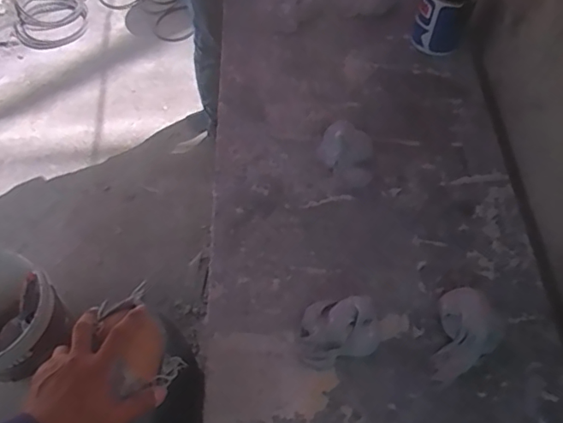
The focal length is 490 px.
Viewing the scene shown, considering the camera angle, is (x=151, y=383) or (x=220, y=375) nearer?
(x=151, y=383)

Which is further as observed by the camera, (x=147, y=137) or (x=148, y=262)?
(x=147, y=137)

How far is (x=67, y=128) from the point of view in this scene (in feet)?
6.266

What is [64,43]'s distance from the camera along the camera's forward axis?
85.08 inches

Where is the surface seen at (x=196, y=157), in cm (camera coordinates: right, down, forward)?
(-30.8, -19.4, 178.8)

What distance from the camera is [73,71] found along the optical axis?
2.065m

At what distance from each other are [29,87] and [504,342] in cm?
202.3

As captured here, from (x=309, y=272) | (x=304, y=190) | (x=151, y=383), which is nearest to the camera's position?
(x=151, y=383)

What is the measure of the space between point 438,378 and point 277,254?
11.09 inches

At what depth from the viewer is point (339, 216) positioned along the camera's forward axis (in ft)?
2.555

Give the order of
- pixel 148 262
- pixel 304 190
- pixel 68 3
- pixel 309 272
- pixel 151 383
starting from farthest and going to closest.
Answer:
pixel 68 3
pixel 148 262
pixel 304 190
pixel 309 272
pixel 151 383

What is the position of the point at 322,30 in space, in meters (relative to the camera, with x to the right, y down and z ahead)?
(0.084, -0.366, 1.000)

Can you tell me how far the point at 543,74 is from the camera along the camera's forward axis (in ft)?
2.507

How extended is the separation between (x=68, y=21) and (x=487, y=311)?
2206mm

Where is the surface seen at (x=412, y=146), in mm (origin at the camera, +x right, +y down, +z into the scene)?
(229, -112, 861)

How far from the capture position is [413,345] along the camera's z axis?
0.678m

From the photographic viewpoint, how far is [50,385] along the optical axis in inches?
20.83

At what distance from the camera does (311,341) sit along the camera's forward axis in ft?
2.225

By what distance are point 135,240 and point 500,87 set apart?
1.231 m

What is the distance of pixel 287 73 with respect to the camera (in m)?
0.945

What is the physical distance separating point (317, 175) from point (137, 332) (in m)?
0.385

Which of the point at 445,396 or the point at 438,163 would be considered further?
the point at 438,163

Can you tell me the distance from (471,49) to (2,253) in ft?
4.121
